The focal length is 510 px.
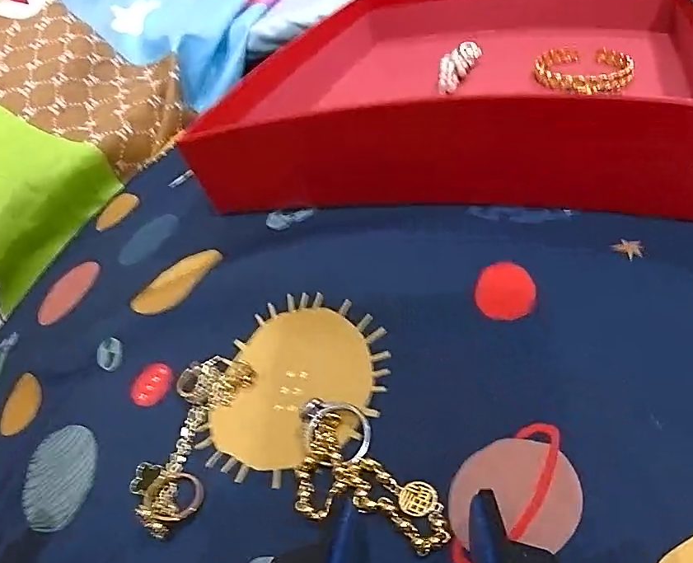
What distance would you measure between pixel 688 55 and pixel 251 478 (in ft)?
1.018

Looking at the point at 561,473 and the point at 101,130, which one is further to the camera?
the point at 101,130

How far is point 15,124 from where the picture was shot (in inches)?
13.65

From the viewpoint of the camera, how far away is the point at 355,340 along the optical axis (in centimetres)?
17.0

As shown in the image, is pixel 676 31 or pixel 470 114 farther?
pixel 676 31

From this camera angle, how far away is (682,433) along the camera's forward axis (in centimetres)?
10.8

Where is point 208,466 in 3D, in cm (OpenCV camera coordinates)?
(-4.7, 5.8, 15.5)

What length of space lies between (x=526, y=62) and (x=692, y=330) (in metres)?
0.227

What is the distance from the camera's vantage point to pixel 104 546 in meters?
0.146

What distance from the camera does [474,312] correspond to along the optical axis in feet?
0.524

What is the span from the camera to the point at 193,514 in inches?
5.66

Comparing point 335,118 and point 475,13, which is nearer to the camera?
point 335,118

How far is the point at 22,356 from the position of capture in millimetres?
255

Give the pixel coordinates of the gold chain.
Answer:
(367, 487)

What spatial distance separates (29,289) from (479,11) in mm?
384

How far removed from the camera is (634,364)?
0.127 m

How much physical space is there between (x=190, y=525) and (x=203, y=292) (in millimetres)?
107

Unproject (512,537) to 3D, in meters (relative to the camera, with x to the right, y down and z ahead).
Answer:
(0.040, 0.061, 0.107)

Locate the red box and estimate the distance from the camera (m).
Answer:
(470, 137), 0.174 m
